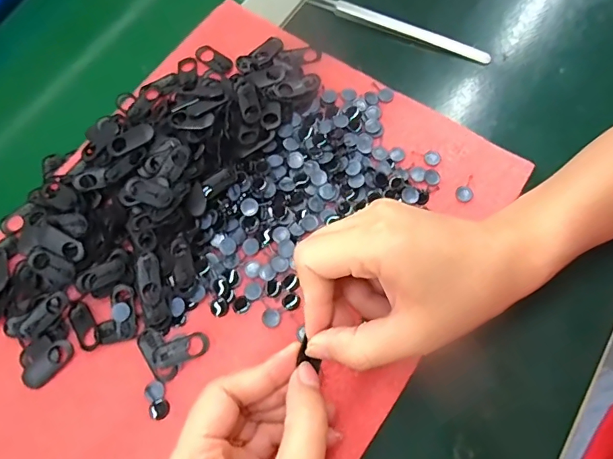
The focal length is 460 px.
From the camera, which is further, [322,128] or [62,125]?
[62,125]

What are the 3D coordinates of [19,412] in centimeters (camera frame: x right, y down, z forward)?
(-16.0, 10.2, 27.8)

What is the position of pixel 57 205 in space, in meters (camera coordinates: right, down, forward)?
(-0.156, -0.016, 0.300)

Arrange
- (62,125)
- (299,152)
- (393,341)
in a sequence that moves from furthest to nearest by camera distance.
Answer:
1. (62,125)
2. (299,152)
3. (393,341)

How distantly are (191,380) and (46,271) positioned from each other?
11.2 centimetres

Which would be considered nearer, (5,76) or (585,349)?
(585,349)

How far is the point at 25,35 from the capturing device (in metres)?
0.660

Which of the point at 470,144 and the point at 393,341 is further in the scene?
the point at 470,144

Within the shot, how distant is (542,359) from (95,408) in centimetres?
25.7

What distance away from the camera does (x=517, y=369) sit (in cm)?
26.5

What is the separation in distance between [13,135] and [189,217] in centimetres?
57.7

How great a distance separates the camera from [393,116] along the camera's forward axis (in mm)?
313

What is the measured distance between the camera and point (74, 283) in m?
0.291

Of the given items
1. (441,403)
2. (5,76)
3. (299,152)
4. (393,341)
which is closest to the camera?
(393,341)

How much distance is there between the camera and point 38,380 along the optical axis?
0.280 metres

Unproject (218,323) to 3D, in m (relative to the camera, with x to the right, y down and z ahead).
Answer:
(-0.052, 0.055, 0.284)

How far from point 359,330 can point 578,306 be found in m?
0.148

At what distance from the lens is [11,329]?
11.26 inches

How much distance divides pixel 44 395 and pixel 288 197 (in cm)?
17.9

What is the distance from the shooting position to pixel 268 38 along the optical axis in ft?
1.116

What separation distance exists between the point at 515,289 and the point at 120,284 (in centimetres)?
22.3

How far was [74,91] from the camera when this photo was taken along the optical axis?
2.467ft

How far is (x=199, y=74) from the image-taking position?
33.1 centimetres
